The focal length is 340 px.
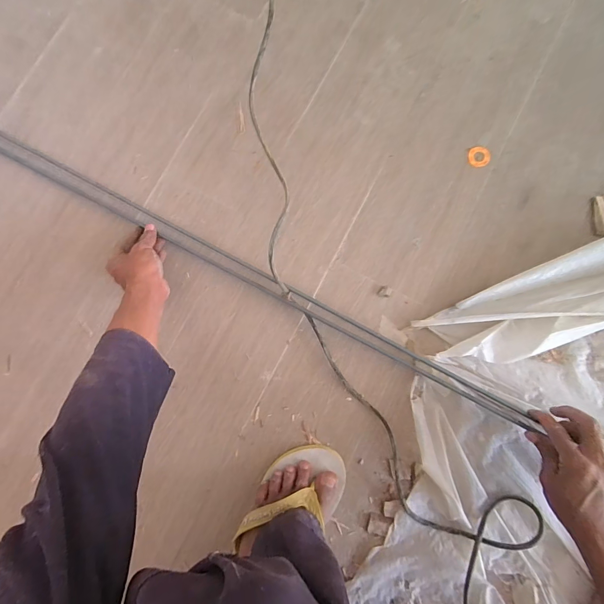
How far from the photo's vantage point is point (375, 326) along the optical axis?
0.486 m

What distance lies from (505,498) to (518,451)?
62 millimetres

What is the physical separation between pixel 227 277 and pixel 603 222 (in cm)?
54.7

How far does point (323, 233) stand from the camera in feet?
1.666

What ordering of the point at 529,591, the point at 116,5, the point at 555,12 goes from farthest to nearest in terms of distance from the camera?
the point at 116,5 > the point at 555,12 > the point at 529,591

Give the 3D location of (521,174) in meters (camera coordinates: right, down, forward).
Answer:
(0.328, -0.191, 0.512)

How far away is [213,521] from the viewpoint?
459mm

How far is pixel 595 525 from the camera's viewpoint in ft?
1.142

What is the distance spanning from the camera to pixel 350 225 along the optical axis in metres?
0.513

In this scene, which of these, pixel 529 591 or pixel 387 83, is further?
pixel 387 83

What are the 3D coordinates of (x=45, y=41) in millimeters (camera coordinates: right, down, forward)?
(-435, -440, 580)

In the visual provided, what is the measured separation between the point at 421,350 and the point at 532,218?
25.1 cm

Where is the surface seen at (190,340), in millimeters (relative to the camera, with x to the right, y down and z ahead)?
(-160, 56, 492)

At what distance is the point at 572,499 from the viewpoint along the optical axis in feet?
1.199

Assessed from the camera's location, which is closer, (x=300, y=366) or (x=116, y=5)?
(x=300, y=366)

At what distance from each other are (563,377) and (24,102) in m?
0.928

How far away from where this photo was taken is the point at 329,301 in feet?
1.626

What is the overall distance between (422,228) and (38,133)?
2.065 feet

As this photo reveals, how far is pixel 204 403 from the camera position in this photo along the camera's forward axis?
18.97 inches

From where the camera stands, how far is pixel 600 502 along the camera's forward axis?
35.2 centimetres

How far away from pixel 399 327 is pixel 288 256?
0.191m

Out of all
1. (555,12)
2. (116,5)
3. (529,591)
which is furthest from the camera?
(116,5)

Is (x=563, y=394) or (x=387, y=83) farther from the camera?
(x=387, y=83)
